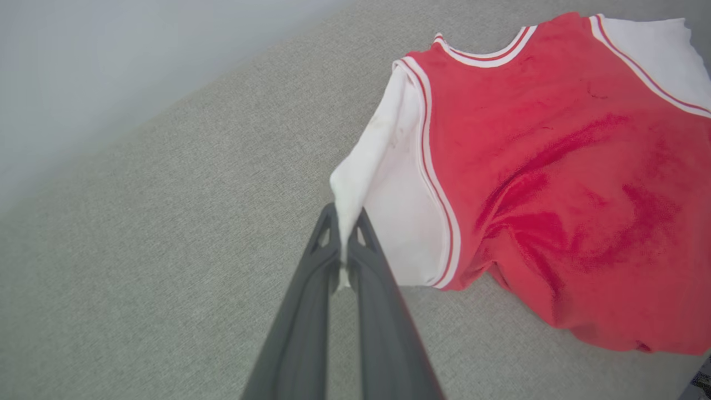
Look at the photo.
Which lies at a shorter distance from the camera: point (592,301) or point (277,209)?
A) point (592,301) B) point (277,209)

A) point (592,301)

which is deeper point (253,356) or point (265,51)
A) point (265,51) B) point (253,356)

A) point (265,51)

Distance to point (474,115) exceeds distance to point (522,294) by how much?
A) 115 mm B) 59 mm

B) 59 mm

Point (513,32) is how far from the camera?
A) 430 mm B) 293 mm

B) 293 mm

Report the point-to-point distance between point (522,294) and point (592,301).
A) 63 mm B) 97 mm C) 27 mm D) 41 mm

D) 41 mm

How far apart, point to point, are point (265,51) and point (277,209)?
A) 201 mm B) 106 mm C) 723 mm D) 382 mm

A) 201 mm

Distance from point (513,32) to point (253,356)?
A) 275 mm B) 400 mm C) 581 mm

B) 400 mm

